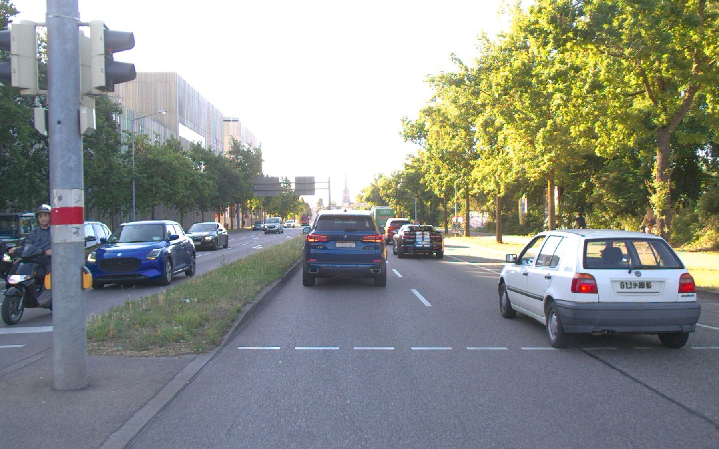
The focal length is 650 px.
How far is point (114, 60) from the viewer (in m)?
5.94

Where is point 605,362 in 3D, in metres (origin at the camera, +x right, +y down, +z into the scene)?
(2.75, 1.46, 7.20)

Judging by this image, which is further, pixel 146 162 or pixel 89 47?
pixel 146 162

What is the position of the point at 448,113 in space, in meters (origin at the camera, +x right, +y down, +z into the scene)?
(5.15, -6.13, 37.26)

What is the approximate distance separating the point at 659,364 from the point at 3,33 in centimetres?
702

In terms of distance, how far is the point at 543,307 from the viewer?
847cm

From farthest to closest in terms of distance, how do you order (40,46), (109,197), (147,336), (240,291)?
1. (109,197)
2. (240,291)
3. (147,336)
4. (40,46)

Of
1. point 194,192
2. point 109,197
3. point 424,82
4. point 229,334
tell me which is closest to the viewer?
point 229,334

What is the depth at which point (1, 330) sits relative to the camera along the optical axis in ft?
29.9

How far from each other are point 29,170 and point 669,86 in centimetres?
3046

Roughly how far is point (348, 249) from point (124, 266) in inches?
192

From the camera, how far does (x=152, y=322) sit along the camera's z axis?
8.38 m

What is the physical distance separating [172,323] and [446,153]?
124ft

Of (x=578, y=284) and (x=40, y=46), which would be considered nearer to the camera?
(x=40, y=46)

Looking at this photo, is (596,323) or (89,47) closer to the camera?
(89,47)

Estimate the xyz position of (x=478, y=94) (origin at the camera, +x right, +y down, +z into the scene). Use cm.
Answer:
(492, -511, 2655)

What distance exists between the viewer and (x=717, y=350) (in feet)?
25.4

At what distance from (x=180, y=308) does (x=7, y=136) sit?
86.9 feet

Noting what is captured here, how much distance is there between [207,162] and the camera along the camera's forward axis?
3005 inches

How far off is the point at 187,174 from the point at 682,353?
5349cm

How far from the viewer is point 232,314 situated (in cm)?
935

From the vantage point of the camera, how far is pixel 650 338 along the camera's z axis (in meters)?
7.29

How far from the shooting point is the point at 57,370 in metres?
6.52
